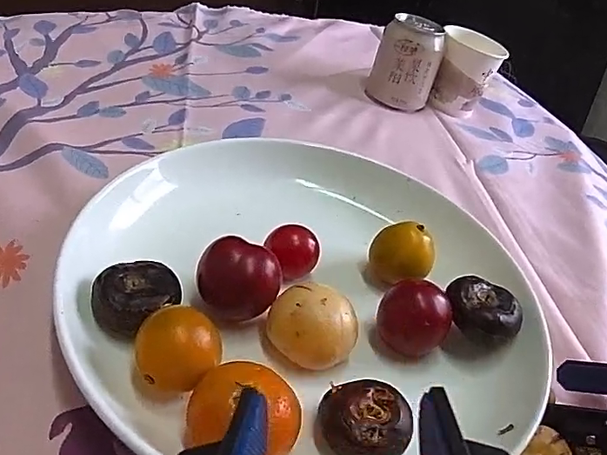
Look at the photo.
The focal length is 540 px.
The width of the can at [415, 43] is 64mm.
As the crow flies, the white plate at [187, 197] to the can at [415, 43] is 293mm.
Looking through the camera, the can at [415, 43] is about 479mm away.
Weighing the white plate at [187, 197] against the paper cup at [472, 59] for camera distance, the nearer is the white plate.
